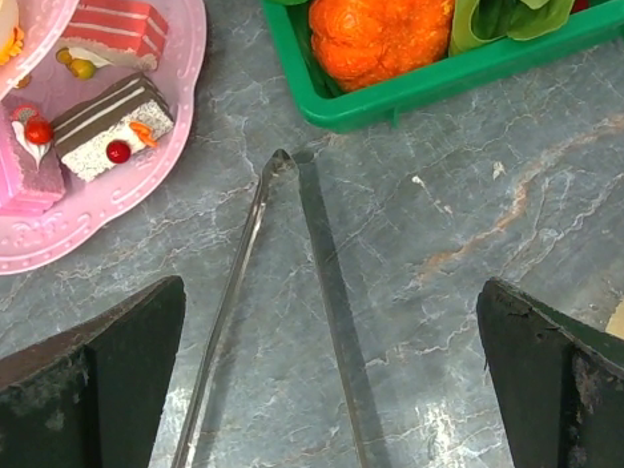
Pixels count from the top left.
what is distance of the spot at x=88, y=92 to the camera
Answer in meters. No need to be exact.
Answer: Approximately 0.33 meters.
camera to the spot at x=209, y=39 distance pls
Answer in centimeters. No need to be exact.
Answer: The camera is 34 centimeters from the spot at x=209, y=39.
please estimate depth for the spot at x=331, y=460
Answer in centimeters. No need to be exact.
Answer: About 28 centimeters.
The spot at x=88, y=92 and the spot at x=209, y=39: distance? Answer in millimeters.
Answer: I get 83 millimeters.
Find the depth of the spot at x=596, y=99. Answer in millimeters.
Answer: Around 304 millimeters.
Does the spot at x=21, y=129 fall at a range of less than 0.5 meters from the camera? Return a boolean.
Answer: True
